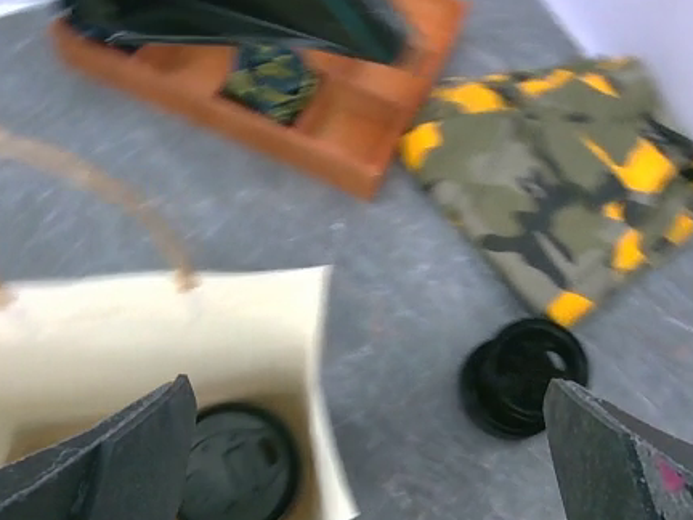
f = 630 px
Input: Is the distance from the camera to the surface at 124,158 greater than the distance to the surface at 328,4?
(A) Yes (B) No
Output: (A)
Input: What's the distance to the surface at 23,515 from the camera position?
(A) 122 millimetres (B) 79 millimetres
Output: (B)
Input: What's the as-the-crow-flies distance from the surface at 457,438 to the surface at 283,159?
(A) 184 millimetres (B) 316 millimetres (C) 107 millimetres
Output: (B)
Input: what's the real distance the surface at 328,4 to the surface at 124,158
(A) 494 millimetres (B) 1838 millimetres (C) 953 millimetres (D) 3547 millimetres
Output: (A)
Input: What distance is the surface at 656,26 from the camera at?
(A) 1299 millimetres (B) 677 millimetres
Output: (B)
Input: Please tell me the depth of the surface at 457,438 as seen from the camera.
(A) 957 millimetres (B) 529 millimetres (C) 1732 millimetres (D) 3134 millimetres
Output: (B)
